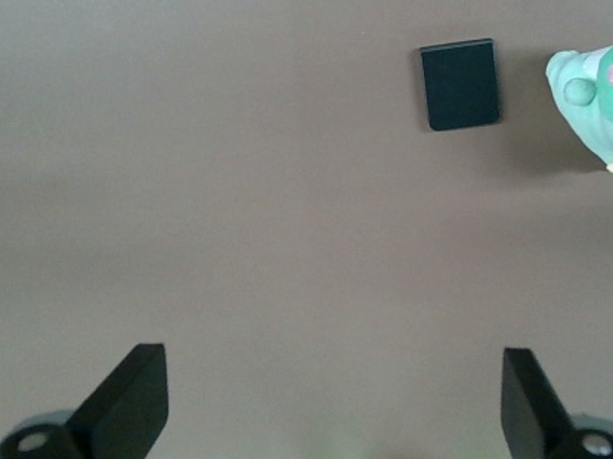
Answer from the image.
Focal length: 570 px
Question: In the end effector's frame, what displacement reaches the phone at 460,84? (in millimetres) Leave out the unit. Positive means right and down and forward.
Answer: [97, -81, 416]

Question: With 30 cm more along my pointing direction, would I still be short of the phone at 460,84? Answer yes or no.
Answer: yes

